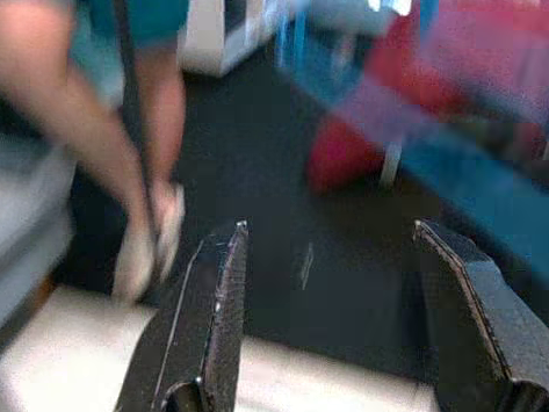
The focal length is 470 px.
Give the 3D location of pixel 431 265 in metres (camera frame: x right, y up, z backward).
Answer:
(0.032, -0.012, -0.097)

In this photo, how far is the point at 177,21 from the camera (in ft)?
2.893

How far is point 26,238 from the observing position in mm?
860

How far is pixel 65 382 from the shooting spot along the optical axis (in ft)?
2.946

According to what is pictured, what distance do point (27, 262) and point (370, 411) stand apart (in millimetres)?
694

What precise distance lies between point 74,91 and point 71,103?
24 millimetres

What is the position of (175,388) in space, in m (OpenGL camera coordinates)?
(-0.014, -0.026, -0.069)

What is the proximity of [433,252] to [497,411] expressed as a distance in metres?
0.032

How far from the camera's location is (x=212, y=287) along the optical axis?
83 millimetres

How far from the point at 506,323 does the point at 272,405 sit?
883 millimetres

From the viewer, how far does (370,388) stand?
924 mm

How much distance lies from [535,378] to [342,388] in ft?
3.011

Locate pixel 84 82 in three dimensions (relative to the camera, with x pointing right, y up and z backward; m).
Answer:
(-0.360, 0.234, -0.878)

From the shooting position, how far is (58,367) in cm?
91.7

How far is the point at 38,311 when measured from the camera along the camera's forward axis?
1.009 m

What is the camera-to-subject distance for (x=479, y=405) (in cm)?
7.4

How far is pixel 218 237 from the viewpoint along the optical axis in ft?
0.321
